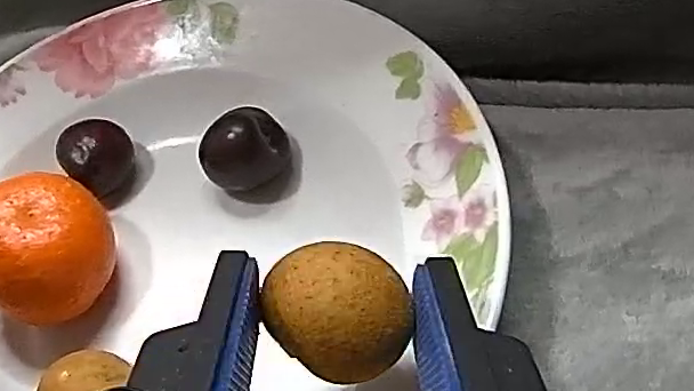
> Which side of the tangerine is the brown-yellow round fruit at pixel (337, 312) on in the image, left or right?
right
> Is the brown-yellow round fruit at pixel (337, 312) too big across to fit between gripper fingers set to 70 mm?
no
